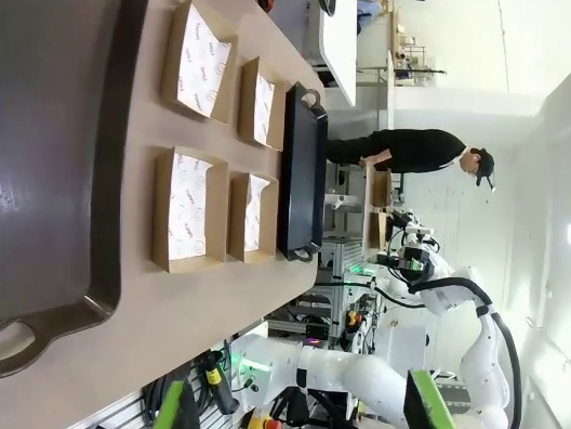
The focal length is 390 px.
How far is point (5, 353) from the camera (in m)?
0.235
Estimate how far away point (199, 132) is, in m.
0.518
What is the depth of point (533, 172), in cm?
386.8
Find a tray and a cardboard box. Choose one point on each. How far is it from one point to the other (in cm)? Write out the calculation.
Tray: at (309, 160), depth ~ 97.3 cm
Cardboard box: at (242, 232), depth ~ 60.1 cm
Gap across the image ~ 22.8 cm
Depth gap = 97.3 - 60.1 = 37.2 cm
Distance = sqrt(gap across the image**2 + depth gap**2) = sqrt(22.8**2 + 37.2**2) = 43.6 cm
